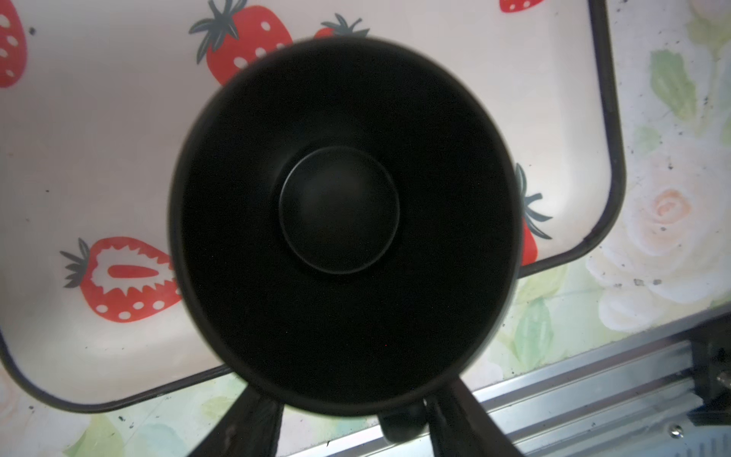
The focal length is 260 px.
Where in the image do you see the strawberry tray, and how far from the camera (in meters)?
[609, 118], 0.152 meters

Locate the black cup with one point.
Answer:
(340,210)

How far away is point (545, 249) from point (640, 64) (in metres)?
0.13

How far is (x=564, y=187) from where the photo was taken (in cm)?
16.5

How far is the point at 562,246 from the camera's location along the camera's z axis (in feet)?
0.53

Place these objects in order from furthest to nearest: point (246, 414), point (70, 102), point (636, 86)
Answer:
point (636, 86) → point (70, 102) → point (246, 414)

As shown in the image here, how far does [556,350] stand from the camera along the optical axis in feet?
0.60

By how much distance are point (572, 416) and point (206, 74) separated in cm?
32.4

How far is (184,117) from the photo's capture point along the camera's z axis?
0.460 ft

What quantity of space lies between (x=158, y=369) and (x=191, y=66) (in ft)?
0.54

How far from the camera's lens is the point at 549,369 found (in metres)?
0.18

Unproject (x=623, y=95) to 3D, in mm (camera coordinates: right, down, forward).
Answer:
(175, -76, 168)

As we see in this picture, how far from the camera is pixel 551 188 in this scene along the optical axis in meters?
0.17

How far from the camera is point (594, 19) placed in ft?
0.49

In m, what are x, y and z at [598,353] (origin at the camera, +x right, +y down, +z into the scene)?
(0.177, 0.091, 0.187)

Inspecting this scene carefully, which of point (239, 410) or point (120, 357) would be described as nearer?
point (239, 410)

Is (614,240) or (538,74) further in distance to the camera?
(614,240)

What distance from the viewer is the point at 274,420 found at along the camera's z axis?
6.9cm

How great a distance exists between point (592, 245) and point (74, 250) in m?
0.30
